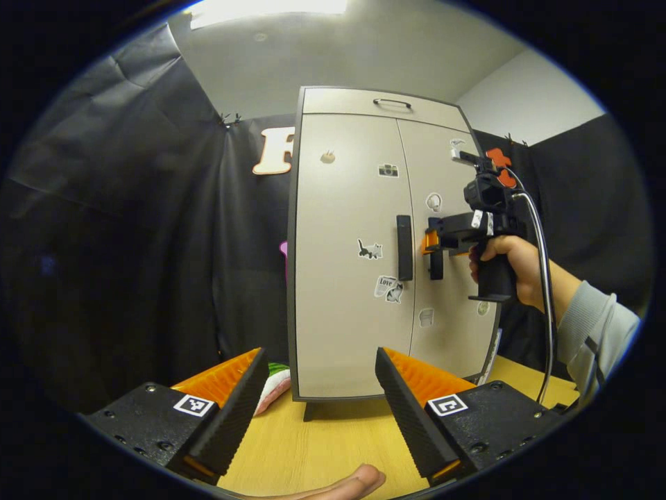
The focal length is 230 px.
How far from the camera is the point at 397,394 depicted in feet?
0.293

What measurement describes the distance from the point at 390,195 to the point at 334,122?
10.26 inches

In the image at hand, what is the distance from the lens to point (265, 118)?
36.50 inches

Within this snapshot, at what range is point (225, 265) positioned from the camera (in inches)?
33.69

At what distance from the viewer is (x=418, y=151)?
1.537ft

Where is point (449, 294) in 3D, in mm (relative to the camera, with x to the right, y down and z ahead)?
(258, 108, 432)

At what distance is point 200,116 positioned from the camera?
60.9 centimetres

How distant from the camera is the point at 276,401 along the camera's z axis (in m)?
0.518

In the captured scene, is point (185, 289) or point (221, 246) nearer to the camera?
point (185, 289)

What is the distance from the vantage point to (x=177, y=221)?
0.609 metres

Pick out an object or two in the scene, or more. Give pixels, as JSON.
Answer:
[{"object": "white wall", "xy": [524, 104]}, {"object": "bright light", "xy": [268, 9]}, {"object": "yellow wooden table", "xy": [323, 444]}]

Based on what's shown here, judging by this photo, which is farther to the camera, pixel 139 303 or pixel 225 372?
pixel 139 303

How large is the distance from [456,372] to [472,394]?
51.4 cm

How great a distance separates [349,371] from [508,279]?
38.2cm

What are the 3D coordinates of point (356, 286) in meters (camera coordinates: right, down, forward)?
(0.047, 0.083, 0.438)

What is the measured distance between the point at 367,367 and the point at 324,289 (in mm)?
226

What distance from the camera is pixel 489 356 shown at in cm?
40.7

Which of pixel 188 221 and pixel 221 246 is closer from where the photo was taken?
pixel 188 221
